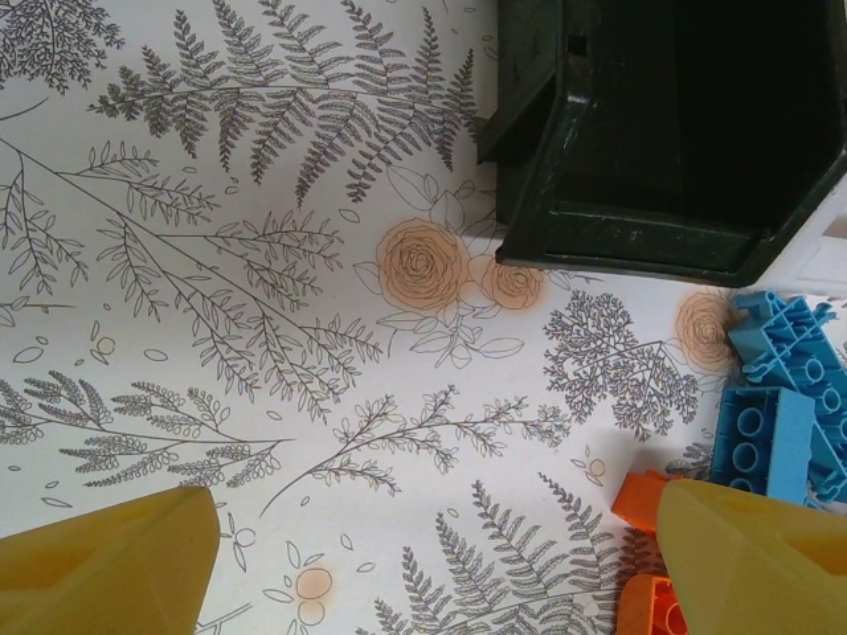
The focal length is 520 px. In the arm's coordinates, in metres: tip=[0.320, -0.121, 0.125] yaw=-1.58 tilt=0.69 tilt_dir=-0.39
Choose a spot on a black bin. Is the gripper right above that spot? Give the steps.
Black bin: pixel (635, 241)
Going straight down, the gripper lands at: (352, 458)
Error right in the image: about 0.105 m
Error up in the image: about 0.082 m
Image right, in the arm's axes = (cos(yaw), sin(yaw)) = (cos(-1.58), sin(-1.58)) = (-0.009, -1.000)
Image up, in the arm's axes = (-sin(yaw), cos(yaw)) = (1.000, -0.009)
Move = error right * image right + error up * image up = 0.105 * (-0.009, -1.000) + 0.082 * (1.000, -0.009) = (0.081, -0.106) m
Target = tip + move = (0.320, -0.121) + (0.081, -0.106) = (0.401, -0.227) m
Distance to move = sqrt(0.081^2 + (-0.106)^2) = 0.133 m
Lined up (within 0.02 m)? 0.133 >= 0.02, so no
